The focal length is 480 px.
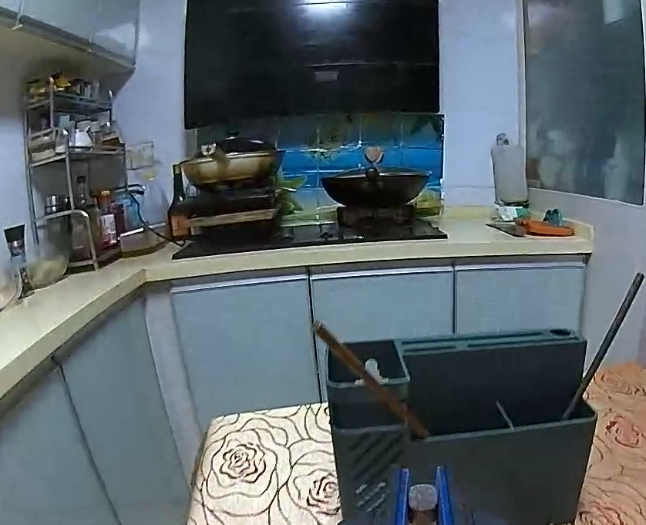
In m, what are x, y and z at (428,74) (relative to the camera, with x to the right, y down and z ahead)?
(0.322, -0.650, 1.501)

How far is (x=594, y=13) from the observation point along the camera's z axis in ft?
3.40

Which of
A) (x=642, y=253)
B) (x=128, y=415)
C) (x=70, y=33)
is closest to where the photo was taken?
(x=642, y=253)

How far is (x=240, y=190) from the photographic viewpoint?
1.34m

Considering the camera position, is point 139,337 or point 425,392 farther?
point 139,337

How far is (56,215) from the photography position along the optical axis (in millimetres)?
1245

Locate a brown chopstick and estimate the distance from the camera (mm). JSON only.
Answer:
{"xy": [371, 381], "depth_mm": 287}

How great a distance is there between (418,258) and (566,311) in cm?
45.3

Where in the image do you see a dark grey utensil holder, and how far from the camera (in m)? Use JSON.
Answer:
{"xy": [467, 446], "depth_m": 0.313}

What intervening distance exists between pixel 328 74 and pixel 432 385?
136.8 cm

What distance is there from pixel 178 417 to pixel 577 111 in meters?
1.45

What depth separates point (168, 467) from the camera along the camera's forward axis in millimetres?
1188

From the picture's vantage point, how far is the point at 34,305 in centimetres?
94.6

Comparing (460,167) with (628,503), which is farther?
(460,167)

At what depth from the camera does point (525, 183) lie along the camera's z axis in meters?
1.58

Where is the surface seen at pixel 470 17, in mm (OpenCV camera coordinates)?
(491, -950, 1563)

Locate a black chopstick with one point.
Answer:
[603,345]

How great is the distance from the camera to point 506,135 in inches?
64.72

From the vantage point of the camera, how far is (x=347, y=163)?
167.7cm

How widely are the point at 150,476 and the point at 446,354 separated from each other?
99.9 cm
